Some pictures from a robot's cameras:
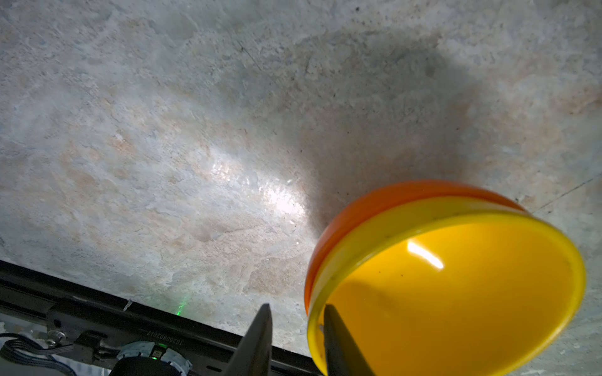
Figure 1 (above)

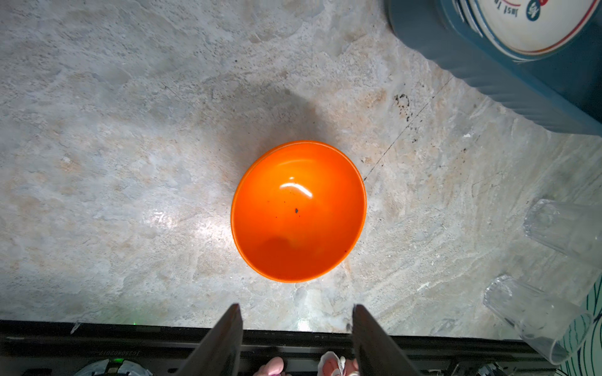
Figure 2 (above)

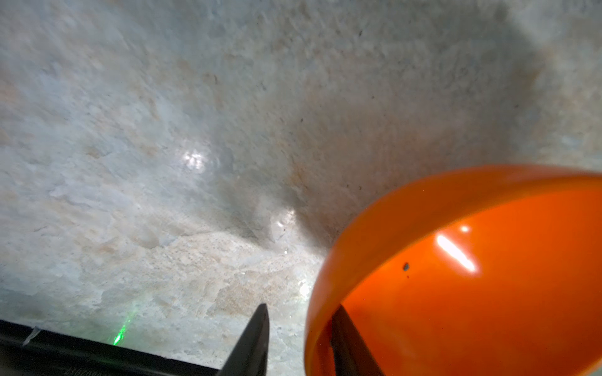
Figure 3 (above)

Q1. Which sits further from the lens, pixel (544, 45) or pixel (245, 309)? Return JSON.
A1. {"answer": "pixel (245, 309)"}

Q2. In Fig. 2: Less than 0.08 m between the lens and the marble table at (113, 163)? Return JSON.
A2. {"answer": false}

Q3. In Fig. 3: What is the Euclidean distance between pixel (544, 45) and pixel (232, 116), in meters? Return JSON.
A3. {"answer_m": 0.123}

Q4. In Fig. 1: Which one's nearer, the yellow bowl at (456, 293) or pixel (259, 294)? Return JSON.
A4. {"answer": "yellow bowl at (456, 293)"}

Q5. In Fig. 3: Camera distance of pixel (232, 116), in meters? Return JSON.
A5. {"answer_m": 0.086}

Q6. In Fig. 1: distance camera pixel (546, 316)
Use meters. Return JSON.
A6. {"answer_m": 0.092}

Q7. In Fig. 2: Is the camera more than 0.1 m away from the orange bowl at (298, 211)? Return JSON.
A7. {"answer": true}

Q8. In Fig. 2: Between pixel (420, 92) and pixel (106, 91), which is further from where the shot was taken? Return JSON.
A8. {"answer": "pixel (420, 92)"}

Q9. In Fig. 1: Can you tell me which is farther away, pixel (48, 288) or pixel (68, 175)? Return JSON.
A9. {"answer": "pixel (48, 288)"}

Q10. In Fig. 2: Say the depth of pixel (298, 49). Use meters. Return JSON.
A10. {"answer_m": 0.188}

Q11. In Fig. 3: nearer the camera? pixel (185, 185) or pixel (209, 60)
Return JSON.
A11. {"answer": "pixel (209, 60)"}

